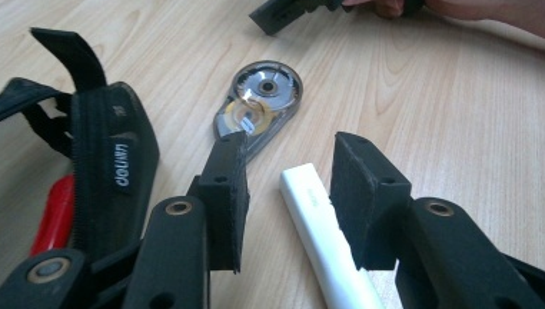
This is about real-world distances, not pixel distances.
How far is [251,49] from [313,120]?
0.276 feet

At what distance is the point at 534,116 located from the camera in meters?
0.234

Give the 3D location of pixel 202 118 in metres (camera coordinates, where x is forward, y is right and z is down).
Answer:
(0.212, -0.048, -0.025)

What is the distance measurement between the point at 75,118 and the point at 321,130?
14.6 cm

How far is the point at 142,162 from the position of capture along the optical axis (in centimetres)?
13.6

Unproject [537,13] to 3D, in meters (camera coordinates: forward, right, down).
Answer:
(0.235, 0.197, -0.105)

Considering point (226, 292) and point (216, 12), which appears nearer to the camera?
point (226, 292)

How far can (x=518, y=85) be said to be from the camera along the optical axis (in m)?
0.250

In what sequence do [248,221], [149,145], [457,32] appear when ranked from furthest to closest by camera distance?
[457,32] > [248,221] > [149,145]

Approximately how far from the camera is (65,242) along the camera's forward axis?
16.0 cm

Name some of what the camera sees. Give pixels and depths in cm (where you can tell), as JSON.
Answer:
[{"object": "clear tape dispenser", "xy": [259, 106]}, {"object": "unzipped black pouch", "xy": [112, 170], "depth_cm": 11.3}, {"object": "white stick", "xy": [323, 241], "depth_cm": 15.4}]

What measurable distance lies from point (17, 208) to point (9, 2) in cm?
21.0

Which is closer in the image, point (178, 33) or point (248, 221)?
point (248, 221)

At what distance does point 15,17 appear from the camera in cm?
25.4

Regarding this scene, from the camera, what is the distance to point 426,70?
0.251 m

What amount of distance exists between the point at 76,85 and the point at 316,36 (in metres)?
0.188

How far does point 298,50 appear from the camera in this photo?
253 millimetres

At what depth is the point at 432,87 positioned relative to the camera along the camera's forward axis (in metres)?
0.242
